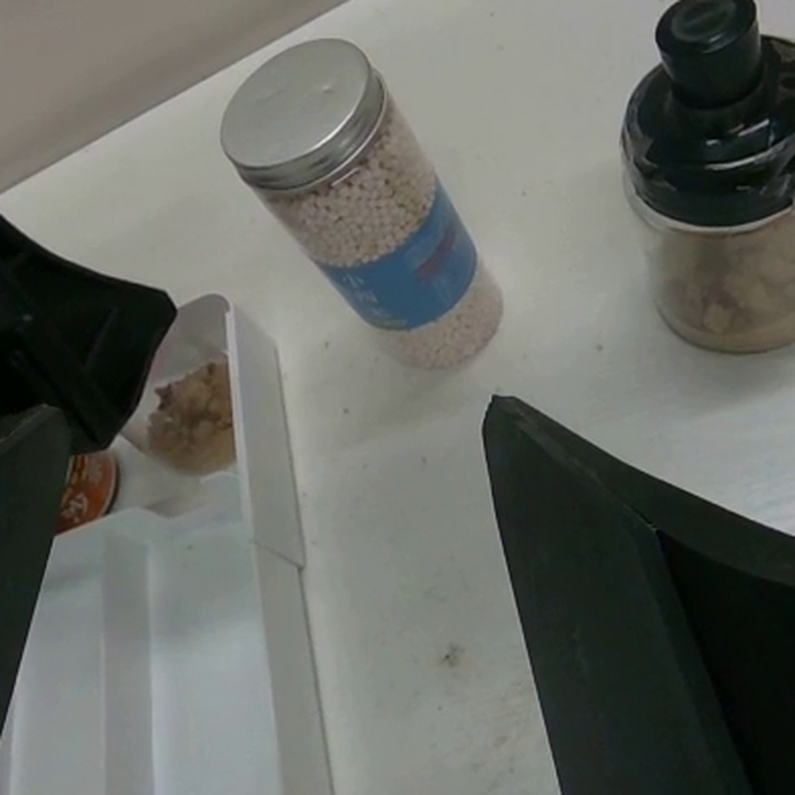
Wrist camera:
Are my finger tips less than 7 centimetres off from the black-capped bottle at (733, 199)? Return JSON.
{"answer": false}

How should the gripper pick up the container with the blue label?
Grip it gently around its sides and keep it upright.

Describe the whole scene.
A gripper with dark fingers is over a white surface holding a couple of clear containers with pale contents. A white plastic tray with compartments sits on the left, with some brownish crumbly material near its far end.

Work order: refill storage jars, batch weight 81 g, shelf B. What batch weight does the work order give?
The batch weight is 81 g.

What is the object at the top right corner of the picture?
A clear jar with a black lid

